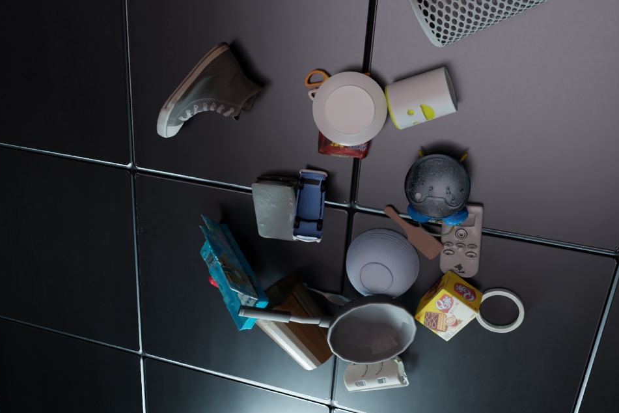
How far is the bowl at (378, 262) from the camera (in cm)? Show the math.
Opposite edges: (346, 262), (419, 262)
Actual size parallel to the image plane ≈ 14.6 cm
Size in the image = 419 - 346 = 73 px
Focal length ≈ 600 px
Depth = focal length × actual size / size in the image = 600 × 14.6 / 73 = 120.0 cm
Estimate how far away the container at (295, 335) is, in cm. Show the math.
Opposite edges: (267, 288), (330, 357)
Actual size parallel to the image plane ≈ 19.8 cm
Size in the image = √((330 - 267)² + (357 - 288)²) = 93 px
Depth = focal length × actual size / size in the image = 600 × 19.8 / 93 = 127.7 cm
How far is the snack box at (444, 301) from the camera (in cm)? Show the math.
Opposite edges: (467, 282), (431, 331)
Actual size parallel to the image plane ≈ 11.8 cm
Size in the image = √((467 - 431)² + (331 - 282)²) = 61 px
Depth = focal length × actual size / size in the image = 600 × 11.8 / 61 = 116.1 cm
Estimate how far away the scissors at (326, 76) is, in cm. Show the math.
Opposite edges: (308, 96), (370, 72)
Actual size parallel to the image plane ≈ 12.3 cm
Size in the image = √((370 - 308)² + (96 - 72)²) = 66 px
Depth = focal length × actual size / size in the image = 600 × 12.3 / 66 = 111.8 cm
